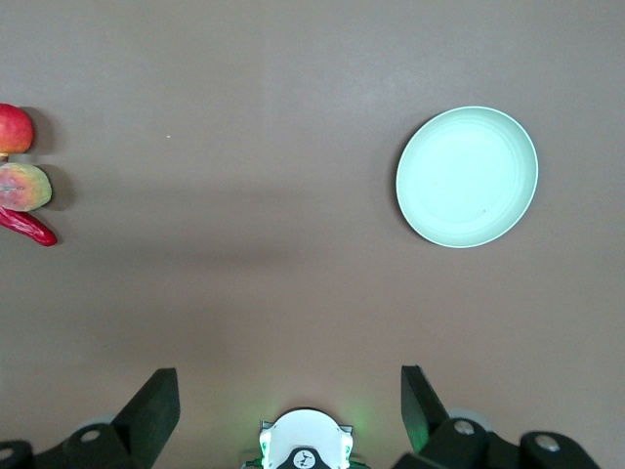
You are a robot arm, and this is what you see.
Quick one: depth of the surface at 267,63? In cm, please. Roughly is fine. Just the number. 58
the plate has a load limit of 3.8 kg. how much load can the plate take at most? the plate can take up to 3.8 kg.
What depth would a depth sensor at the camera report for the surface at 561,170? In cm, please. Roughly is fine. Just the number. 61
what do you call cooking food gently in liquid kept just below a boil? simmering
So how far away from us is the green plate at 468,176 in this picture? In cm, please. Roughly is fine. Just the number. 61
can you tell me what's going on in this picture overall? a plain greyish-brown surface is seen from above, with a pale green plate on the right and some produce, including a red chili, at the left edge. dark gripper fingers and a white device show along the bottom.
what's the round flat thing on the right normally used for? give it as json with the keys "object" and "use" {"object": "plate", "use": "serving food"}
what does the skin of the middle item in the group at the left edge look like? it's mottled, with yellowish-green and pinkish-red patches.
